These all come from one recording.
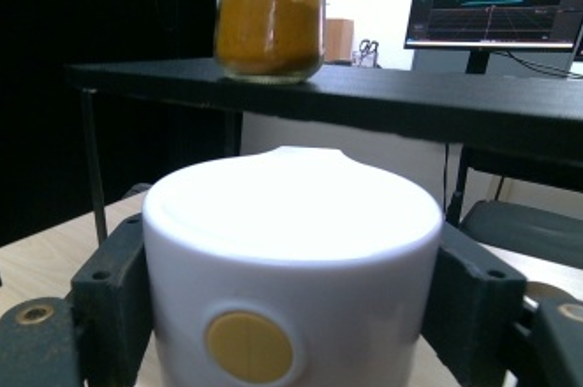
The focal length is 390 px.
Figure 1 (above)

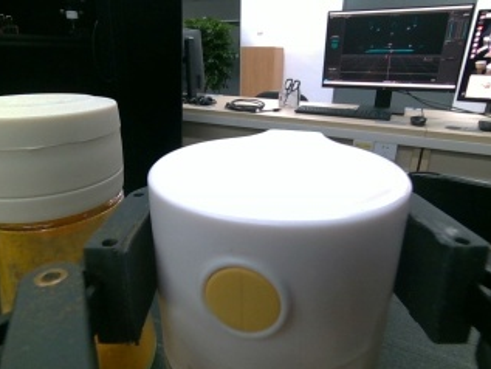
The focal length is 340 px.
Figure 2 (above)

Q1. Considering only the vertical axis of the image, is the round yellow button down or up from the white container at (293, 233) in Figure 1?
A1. Down

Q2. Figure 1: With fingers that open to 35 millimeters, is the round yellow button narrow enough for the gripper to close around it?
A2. Yes

